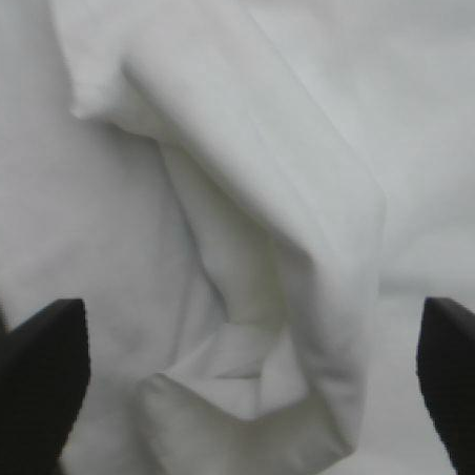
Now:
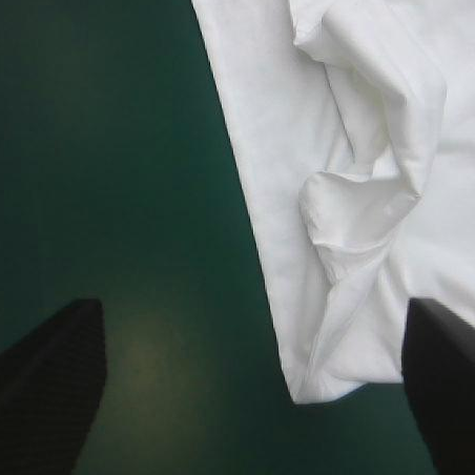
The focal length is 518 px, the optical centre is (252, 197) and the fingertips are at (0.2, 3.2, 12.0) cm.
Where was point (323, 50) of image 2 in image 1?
[140, 121]
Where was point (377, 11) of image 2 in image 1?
[238, 42]
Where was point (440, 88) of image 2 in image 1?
[376, 212]
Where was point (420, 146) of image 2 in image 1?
[348, 352]
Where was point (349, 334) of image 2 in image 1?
out of view
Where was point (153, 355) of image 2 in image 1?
out of view
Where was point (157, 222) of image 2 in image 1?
out of view
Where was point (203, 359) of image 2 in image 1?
out of view
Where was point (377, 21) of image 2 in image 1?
[242, 72]
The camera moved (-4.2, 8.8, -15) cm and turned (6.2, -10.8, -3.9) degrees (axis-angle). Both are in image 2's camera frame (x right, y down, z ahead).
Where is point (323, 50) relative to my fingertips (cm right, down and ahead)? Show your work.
In image 1: (140, 121)
Lens distortion: small
Without the rotation = (140, 121) rotated by (-6.2, 10.8, 3.9) degrees = (243, 175)
Disparity in y = 175 − 50 = 125 px
Pixels from centre = 175 − 197 = -22 px
Depth = (focal length × move down − pixels from centre × move ahead) / disparity = (518 × 8.8 − (-22) × (-15)) / 125 = (4558.4 − 330) / 125 = 4228.4 / 125 = 33.8 cm
Right of the camera = (x − centre x) × depth / focal length = (323 − 252) × 33.8 / 518 = 4.6 cm
Down from the camera = (y − centre y) × depth / focal length = (50 − 197) × 33.8 / 518 = -9.6 cm
From the fingertips = (right, down, depth) − fingertips = (4.6, -9.6, 33.8) − (0.2, 3.2, 12.0) = (4.4, -12.8, 21.8) cm
Would closing now pinch that exact spot? no
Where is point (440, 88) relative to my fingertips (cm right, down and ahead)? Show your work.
In image 1: (376, 212)
Lens distortion: small
Without the rotation = (376, 212) rotated by (-6.2, 10.8, 3.9) degrees = (484, 284)
Disparity in y = 284 − 88 = 196 px
Pixels from centre = 284 − 197 = 87 px
Depth = (focal length × move down − pixels from centre × move ahead) / disparity = (518 × 8.8 − 87 × (-15)) / 196 = (4558.4 − (-1305)) / 196 = 5863.4 / 196 = 29.9 cm
Right of the camera = (x − centre x) × depth / focal length = (440 − 252) × 29.9 / 518 = 10.9 cm
Down from the camera = (y − centre y) × depth / focal length = (88 − 197) × 29.9 / 518 = -6.3 cm
From the fingertips = (right, down, depth) − fingertips = (10.9, -6.3, 29.9) − (0.2, 3.2, 12.0) = (10.7, -9.5, 17.9) cm
Would closing now pinch that exact spot? no
